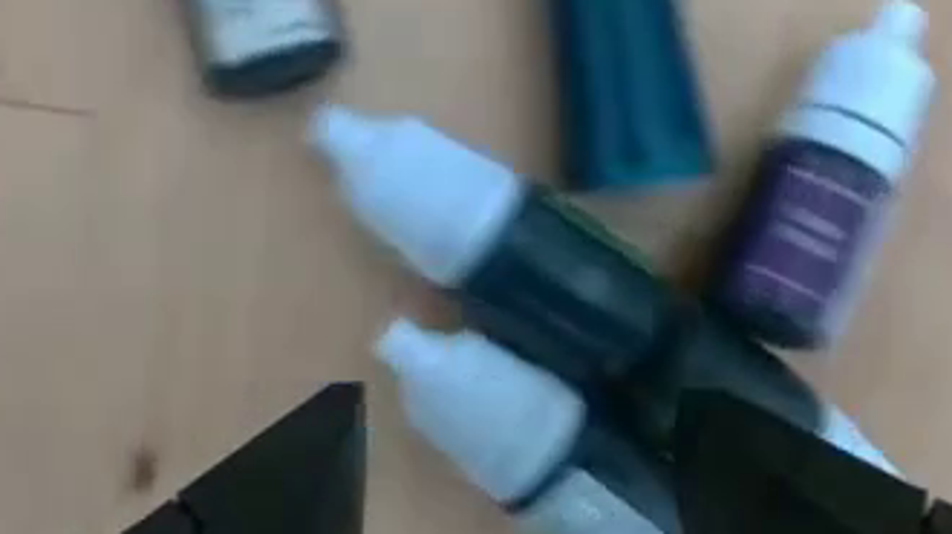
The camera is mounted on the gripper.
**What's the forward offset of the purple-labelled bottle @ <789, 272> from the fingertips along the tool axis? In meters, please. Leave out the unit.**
0.01

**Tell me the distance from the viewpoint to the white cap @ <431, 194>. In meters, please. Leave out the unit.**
0.10

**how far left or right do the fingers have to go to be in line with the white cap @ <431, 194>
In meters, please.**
0.01 left

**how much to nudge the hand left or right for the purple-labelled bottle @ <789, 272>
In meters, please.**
0.03 right

